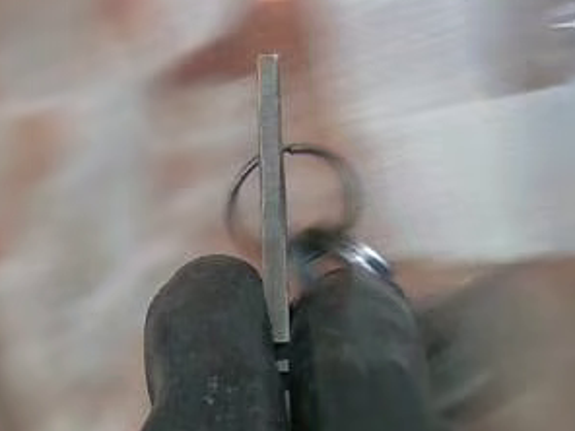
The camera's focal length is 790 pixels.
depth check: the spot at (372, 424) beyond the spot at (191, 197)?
no
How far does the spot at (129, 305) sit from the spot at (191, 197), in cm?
4.5 cm
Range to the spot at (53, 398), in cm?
26.4 cm
